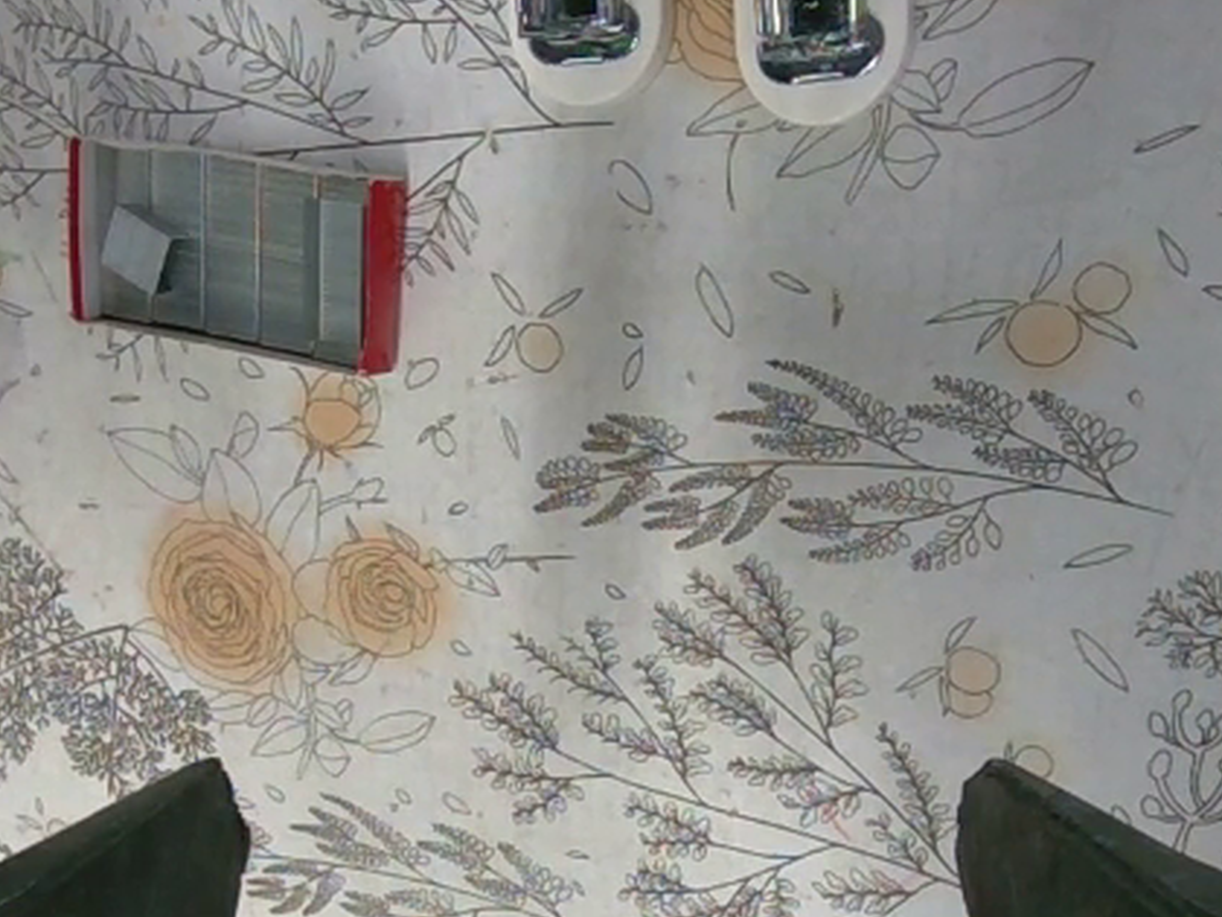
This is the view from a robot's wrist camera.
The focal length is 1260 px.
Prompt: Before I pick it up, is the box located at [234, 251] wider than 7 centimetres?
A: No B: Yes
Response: A

